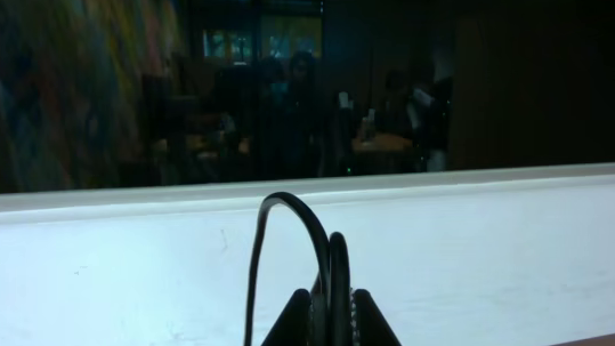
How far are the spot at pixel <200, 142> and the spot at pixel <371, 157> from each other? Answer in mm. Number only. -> 308
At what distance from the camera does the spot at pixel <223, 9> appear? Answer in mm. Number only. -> 608
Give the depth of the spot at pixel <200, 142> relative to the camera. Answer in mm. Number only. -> 645
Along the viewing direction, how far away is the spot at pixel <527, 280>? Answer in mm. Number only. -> 678
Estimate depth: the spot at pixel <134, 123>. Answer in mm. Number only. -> 623
